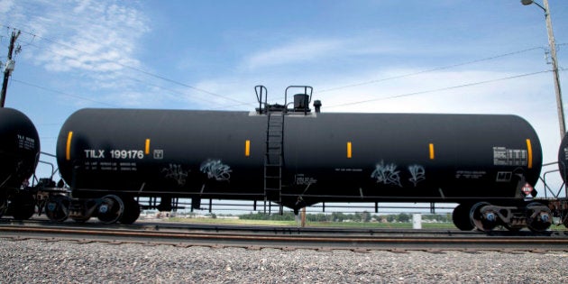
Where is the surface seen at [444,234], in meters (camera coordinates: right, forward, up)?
(4.09, 9.77, -2.37)

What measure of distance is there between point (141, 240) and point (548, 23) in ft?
62.8

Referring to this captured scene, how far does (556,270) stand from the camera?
18.2 feet

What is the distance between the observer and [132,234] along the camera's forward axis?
835 centimetres

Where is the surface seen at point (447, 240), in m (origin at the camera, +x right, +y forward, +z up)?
(3.48, 8.14, -2.09)

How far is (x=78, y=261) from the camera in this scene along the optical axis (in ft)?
17.5

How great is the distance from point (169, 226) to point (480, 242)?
7.61 m

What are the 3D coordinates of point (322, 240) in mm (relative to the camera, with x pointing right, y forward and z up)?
(811, 8094, -2080)

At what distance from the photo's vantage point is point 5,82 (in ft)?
77.9

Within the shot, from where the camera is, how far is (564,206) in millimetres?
10266

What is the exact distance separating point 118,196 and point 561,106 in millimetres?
17249

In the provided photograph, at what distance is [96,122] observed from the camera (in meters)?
10.8

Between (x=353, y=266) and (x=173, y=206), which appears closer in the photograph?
(x=353, y=266)

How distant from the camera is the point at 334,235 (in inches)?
356

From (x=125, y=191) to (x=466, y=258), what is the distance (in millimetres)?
8609

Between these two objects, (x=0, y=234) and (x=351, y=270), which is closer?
(x=351, y=270)

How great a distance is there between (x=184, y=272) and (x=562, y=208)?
1026 centimetres

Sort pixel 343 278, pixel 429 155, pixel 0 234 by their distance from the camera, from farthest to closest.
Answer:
1. pixel 429 155
2. pixel 0 234
3. pixel 343 278

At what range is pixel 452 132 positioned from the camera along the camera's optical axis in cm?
1035

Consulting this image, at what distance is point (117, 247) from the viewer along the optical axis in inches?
286

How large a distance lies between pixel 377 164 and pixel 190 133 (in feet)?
16.8

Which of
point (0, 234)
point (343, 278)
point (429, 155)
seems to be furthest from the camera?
point (429, 155)

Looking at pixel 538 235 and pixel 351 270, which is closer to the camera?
pixel 351 270
